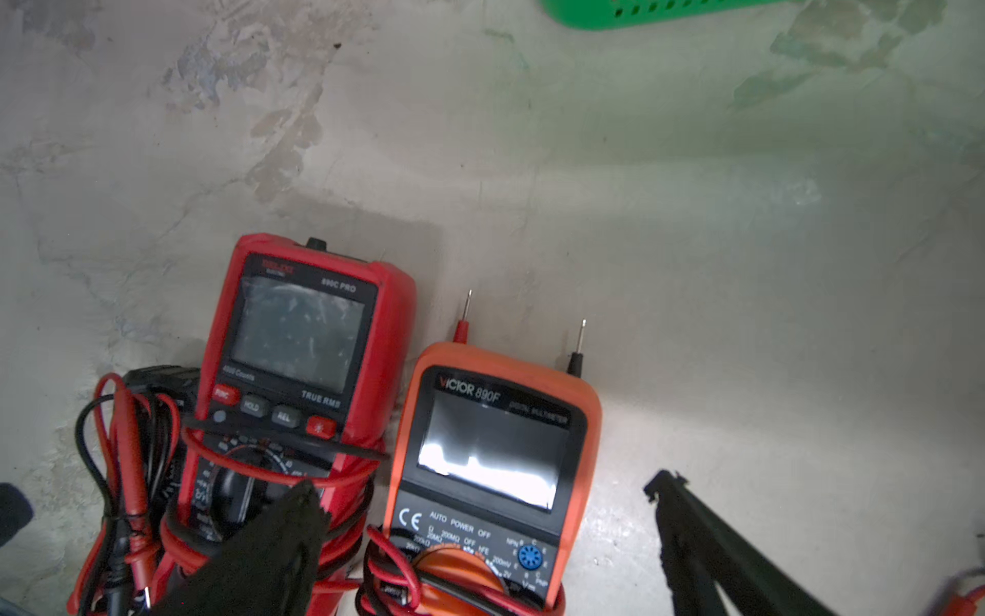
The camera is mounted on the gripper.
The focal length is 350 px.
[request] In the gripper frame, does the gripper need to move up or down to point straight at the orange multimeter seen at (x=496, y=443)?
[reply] Down
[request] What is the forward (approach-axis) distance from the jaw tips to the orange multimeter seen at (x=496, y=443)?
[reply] 1.6 inches
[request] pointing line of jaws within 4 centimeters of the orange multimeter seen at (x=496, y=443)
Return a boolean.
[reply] True
